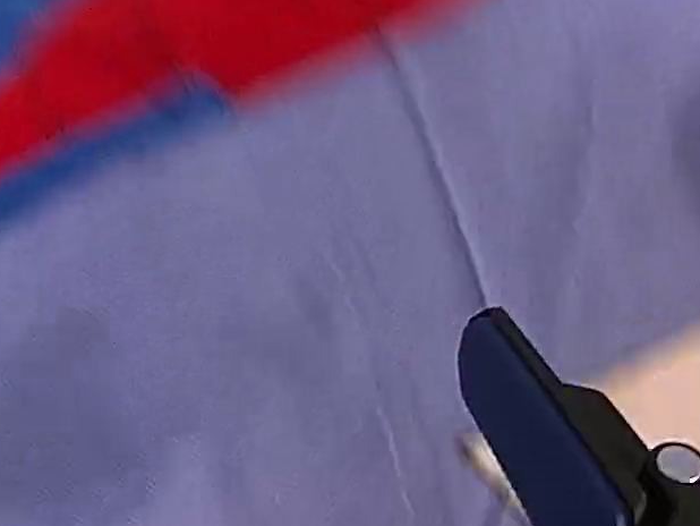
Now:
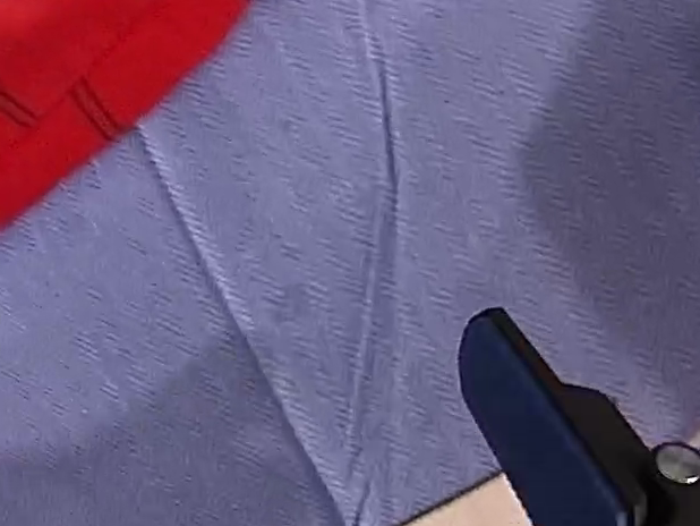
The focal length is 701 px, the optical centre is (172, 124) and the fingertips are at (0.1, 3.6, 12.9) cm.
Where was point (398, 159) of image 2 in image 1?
[590, 113]
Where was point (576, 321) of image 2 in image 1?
[699, 257]
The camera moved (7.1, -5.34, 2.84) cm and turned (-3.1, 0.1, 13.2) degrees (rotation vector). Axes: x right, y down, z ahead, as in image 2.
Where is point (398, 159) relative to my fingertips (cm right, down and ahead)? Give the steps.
In image 1: (590, 113)
Lens distortion: too large to triangulate
Depth ≈ 16.1 cm
Right of the camera ≈ 5.4 cm
Down from the camera ≈ 0.8 cm
Offset = (right, down, depth) − fingertips = (5.4, 0.8, 16.1) − (0.1, 3.6, 12.9) = (5.3, -2.8, 3.2) cm
Between the fingers? no
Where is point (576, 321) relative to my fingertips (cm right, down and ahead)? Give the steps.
In image 1: (699, 257)
Lens distortion: too large to triangulate
Depth ≈ 13.8 cm
Right of the camera ≈ 9.3 cm
Down from the camera ≈ 4.6 cm
Offset = (right, down, depth) − fingertips = (9.3, 4.6, 13.8) − (0.1, 3.6, 12.9) = (9.2, 1.0, 0.9) cm
Between the fingers? no
